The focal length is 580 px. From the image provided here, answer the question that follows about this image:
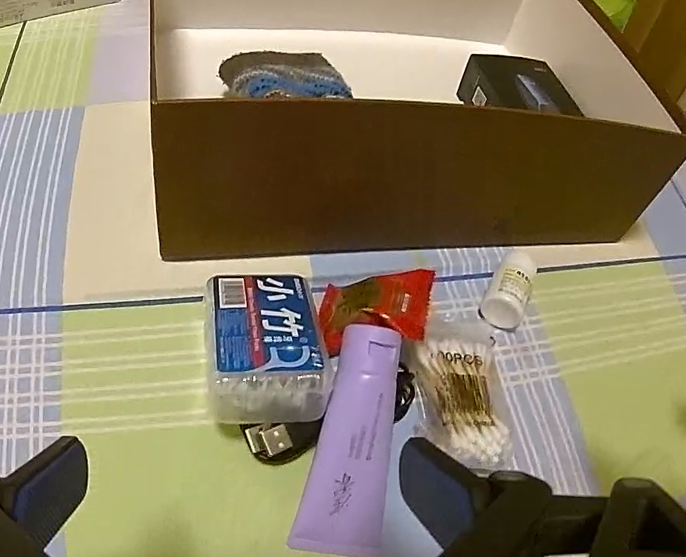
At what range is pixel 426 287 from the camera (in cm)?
31.7

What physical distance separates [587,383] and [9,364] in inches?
13.72

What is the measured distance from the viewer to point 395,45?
19.80 inches

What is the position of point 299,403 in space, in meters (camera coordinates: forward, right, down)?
(0.261, -0.019, 0.057)

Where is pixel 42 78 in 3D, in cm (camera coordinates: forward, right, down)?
(39.8, -23.2, -16.3)

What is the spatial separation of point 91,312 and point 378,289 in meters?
0.16

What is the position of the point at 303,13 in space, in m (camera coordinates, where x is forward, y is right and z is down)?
(0.472, -0.028, -0.231)

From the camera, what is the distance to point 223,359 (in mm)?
256

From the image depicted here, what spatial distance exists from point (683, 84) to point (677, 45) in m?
0.13

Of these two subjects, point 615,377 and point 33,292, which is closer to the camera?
point 33,292

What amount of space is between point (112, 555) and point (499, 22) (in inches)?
21.42

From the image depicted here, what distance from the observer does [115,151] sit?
371 mm

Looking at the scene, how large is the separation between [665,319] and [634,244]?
6.8cm

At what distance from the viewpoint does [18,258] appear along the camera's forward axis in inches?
12.22

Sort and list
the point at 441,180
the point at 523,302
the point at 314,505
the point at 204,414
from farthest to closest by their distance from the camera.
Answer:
1. the point at 523,302
2. the point at 441,180
3. the point at 204,414
4. the point at 314,505

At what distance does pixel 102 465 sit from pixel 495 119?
265 mm

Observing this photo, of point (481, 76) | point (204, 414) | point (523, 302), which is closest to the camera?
point (204, 414)

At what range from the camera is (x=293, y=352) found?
0.27 m

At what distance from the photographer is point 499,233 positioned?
38.2 cm

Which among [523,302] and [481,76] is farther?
[481,76]

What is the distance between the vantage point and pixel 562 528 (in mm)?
90

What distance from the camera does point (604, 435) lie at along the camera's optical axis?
0.33m

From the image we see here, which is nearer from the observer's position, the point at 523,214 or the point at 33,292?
the point at 33,292
